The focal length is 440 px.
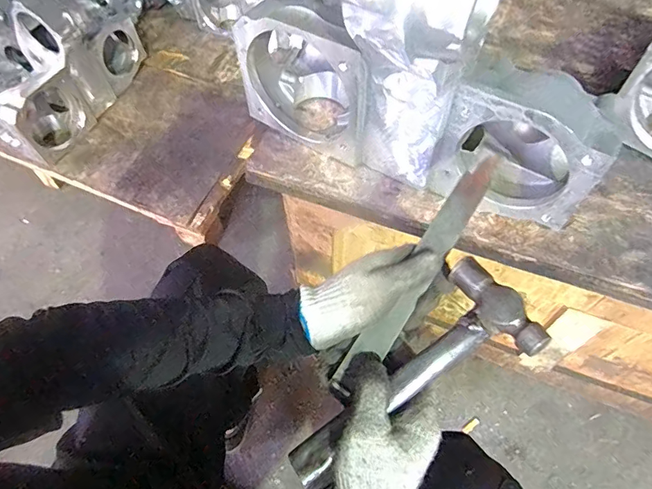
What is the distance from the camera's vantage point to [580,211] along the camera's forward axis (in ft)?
1.91

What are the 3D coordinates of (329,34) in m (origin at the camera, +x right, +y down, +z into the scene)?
(0.004, -0.235, 0.489)

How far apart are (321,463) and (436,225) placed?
0.23 metres

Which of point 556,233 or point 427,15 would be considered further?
point 556,233

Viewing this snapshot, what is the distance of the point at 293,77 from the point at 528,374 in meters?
0.81

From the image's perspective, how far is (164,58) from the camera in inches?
57.52

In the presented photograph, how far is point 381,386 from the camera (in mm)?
335

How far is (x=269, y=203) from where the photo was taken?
1.27 m

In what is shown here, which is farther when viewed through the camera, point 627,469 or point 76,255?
point 76,255

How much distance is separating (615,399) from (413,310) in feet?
2.76

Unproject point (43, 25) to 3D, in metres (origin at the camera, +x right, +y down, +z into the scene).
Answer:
(-0.698, -0.543, 1.078)

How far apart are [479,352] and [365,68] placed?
74.7 cm

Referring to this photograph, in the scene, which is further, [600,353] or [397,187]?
[600,353]

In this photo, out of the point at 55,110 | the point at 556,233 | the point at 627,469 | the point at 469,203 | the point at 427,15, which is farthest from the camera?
the point at 55,110

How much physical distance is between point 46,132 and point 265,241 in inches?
28.49

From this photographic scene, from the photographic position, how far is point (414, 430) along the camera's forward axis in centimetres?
32.6

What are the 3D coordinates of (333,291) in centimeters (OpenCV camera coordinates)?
(0.6, 4.0, 36.7)

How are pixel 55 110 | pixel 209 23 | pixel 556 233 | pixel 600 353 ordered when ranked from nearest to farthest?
pixel 556 233, pixel 600 353, pixel 55 110, pixel 209 23

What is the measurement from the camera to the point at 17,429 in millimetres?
329

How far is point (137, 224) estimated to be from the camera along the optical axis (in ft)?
4.06

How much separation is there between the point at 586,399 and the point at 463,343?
2.699 feet

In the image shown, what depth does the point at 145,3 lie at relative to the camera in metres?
1.58

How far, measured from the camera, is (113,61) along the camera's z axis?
4.561ft
